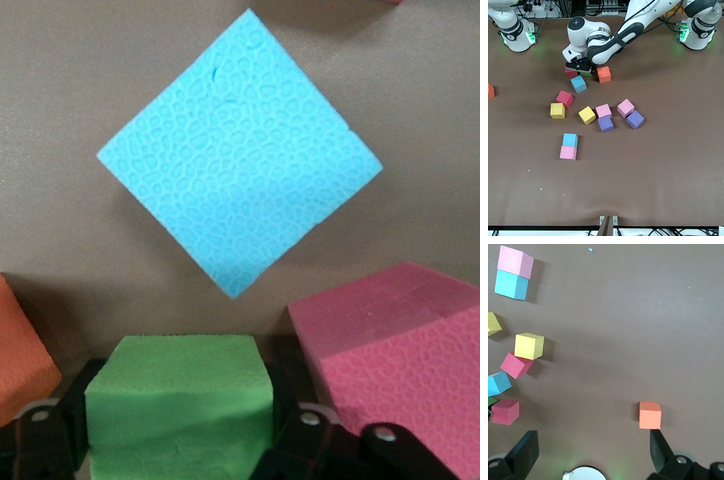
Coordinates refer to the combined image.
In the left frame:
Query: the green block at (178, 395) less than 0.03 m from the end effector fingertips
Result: No.
